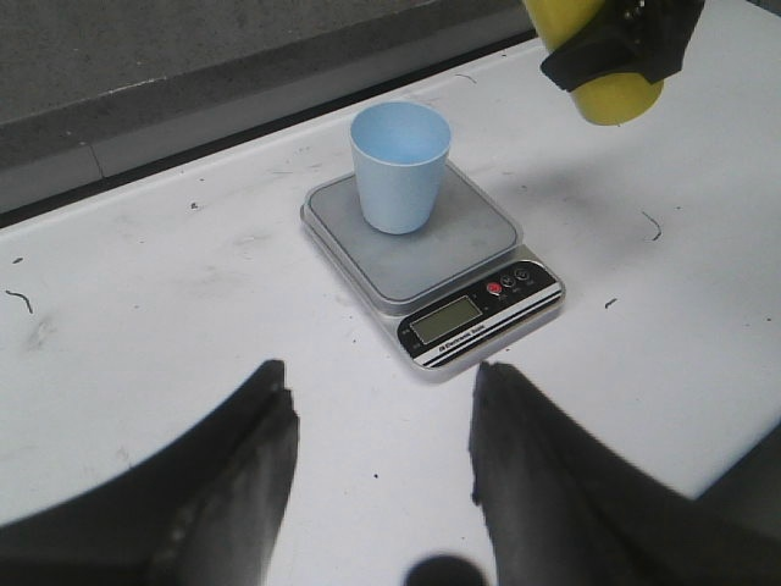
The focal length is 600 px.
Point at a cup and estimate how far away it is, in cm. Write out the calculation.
Position in the image: (399, 139)
Opposite edges: (400, 101), (400, 233)
Span in the image = 233 − 101 = 132 px
True span ≈ 10.1 cm
Depth = focal length × true span ÷ span in the image = 600 × 10.1 ÷ 132 = 45.9 cm
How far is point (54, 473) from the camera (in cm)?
38.4
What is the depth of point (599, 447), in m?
0.09
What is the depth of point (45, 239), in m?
0.51
